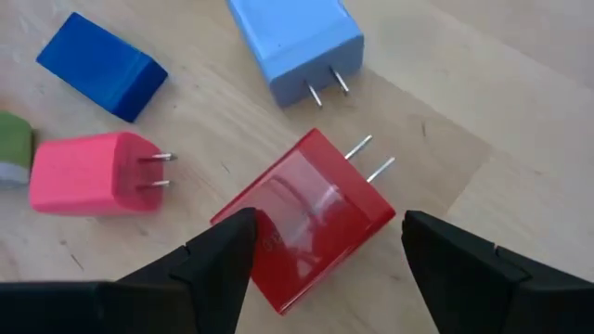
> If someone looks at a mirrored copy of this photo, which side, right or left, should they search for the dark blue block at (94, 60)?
right
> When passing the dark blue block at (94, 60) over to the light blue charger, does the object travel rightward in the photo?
yes
